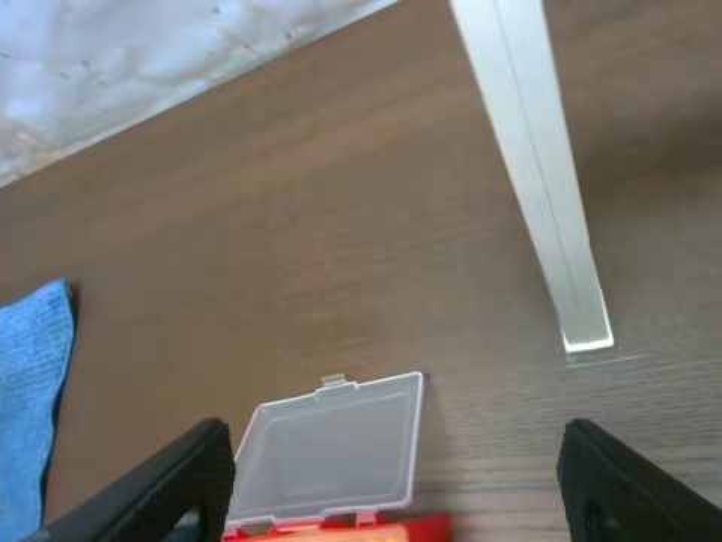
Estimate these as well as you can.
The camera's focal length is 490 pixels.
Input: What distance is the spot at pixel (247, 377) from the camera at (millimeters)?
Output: 365 millimeters from the camera.
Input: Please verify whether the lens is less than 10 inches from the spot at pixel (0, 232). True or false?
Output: False.
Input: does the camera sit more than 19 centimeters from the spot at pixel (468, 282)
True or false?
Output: True.
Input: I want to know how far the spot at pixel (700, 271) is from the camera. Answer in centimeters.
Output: Roughly 24.8 centimeters.
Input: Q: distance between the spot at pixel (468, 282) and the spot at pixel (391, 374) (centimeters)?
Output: Estimated: 7.6 centimeters.
